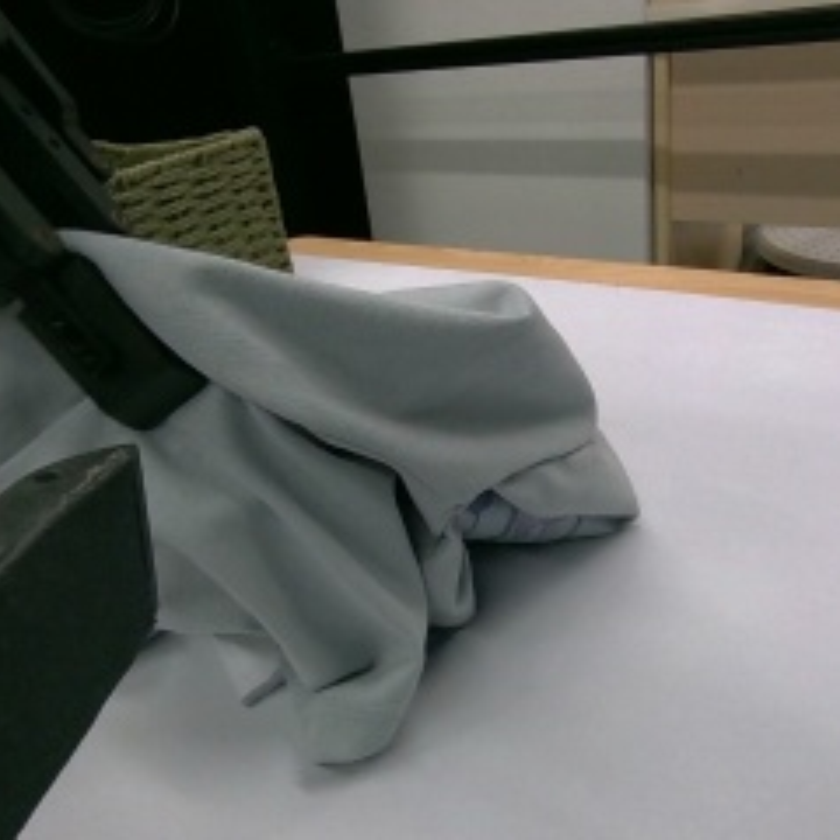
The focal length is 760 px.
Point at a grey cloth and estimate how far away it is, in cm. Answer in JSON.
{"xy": [386, 435], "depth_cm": 22.0}
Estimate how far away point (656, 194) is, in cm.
151.2
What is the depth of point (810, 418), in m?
0.337
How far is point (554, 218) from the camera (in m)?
1.625
